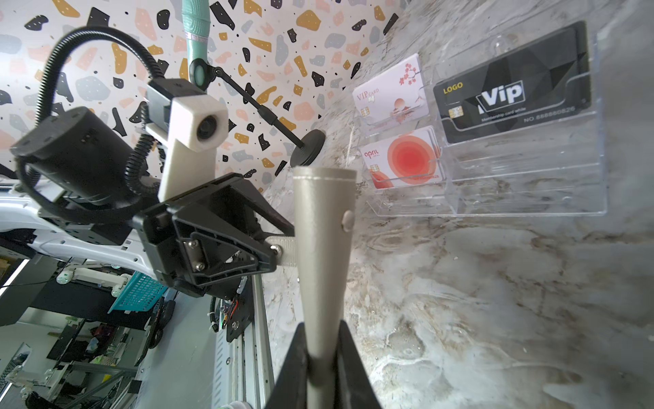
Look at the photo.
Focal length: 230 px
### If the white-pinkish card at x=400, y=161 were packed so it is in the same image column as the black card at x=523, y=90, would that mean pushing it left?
no

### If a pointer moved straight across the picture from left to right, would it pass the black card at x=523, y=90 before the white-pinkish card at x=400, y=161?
no

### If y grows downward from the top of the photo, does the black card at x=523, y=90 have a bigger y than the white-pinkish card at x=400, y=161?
no

